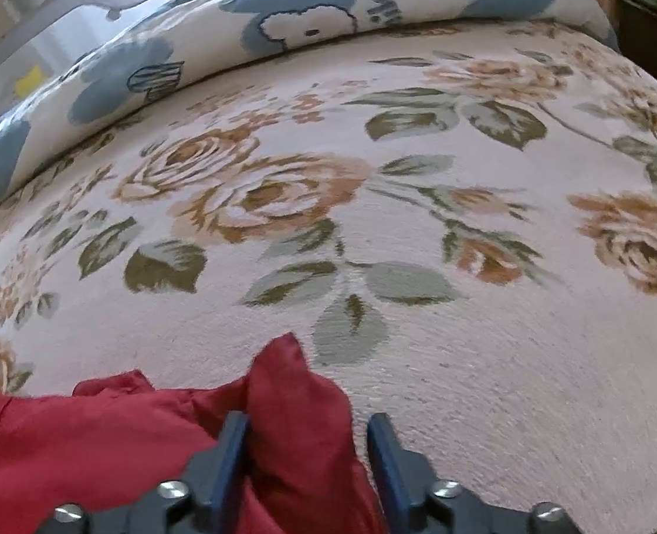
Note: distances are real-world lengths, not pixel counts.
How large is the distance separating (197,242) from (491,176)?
0.769 ft

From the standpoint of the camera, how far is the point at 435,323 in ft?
0.613

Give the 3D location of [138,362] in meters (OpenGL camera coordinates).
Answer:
(-0.128, -0.061, -0.213)

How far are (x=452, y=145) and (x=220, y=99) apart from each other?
0.346 metres

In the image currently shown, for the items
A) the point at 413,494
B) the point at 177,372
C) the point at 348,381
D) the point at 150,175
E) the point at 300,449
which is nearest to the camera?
the point at 413,494

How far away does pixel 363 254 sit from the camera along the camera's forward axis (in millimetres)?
229

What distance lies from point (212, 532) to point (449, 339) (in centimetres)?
15.0

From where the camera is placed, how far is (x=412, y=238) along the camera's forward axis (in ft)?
0.753

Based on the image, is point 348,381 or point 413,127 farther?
point 413,127

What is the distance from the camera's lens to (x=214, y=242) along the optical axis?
0.881ft

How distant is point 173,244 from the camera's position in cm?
27.9

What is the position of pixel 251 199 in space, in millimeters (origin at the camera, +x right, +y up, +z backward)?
(-62, 56, -290)

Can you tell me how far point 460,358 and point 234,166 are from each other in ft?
0.866

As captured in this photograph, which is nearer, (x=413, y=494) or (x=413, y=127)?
(x=413, y=494)

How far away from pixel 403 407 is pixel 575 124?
33.2cm

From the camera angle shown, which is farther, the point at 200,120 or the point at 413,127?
the point at 200,120

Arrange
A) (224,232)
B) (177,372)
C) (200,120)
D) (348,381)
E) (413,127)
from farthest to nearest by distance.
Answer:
(200,120)
(413,127)
(224,232)
(177,372)
(348,381)

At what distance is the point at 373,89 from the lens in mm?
378

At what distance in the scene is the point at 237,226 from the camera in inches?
10.76

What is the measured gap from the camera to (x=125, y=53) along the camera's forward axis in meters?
0.506

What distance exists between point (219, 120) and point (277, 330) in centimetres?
32.5

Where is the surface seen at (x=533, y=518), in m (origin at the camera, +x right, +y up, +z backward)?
(0.051, -0.056, -0.060)

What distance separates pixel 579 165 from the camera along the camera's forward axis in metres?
0.247
